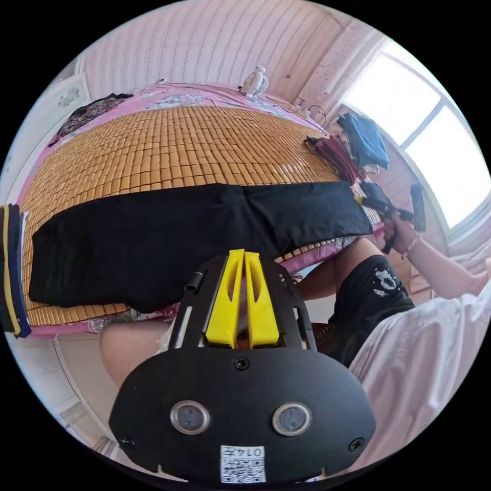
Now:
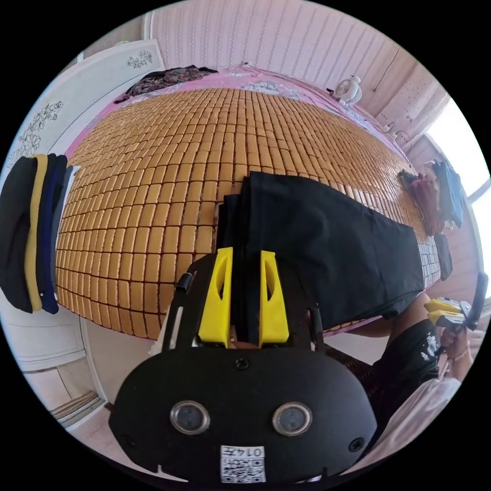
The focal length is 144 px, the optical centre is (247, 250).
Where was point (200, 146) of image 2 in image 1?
[103, 173]
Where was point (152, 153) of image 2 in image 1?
[74, 187]
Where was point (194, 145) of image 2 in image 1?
[99, 173]
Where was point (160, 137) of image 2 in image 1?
[79, 173]
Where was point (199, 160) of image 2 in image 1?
[101, 184]
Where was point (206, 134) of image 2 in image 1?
[108, 161]
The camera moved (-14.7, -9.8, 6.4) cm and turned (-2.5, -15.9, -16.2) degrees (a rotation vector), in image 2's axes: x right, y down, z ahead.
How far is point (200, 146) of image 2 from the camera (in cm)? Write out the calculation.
Match in image 1: (103, 173)
Lens distortion: too large to triangulate
Depth by eye ≈ 25.5 cm
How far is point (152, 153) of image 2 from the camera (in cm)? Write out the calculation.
Match in image 1: (74, 187)
Lens distortion: too large to triangulate
Depth by eye ≈ 23.6 cm
